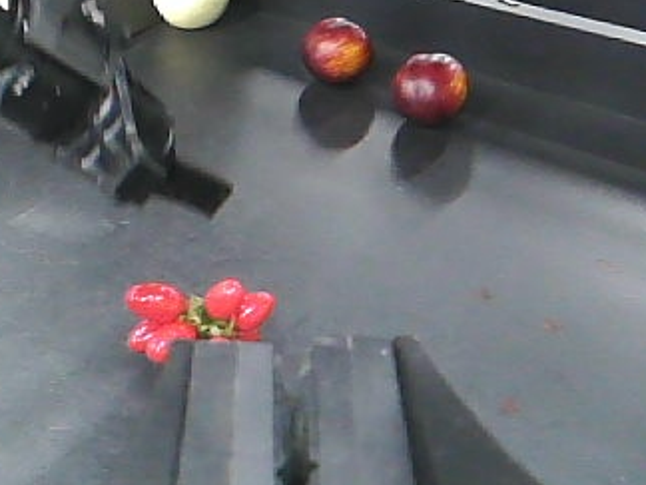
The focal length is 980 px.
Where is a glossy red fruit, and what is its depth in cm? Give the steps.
Position in the image: (429, 86)
Opposite edges: (393, 88), (467, 88)
Size in the image = 467 - 393 = 74 px
True size ≈ 6.0 cm
Distance from the camera = focal length × true size / size in the image = 980 × 6.0 / 74 = 79.5 cm
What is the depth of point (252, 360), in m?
0.112
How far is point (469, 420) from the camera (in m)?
0.106
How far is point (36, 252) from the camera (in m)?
0.696
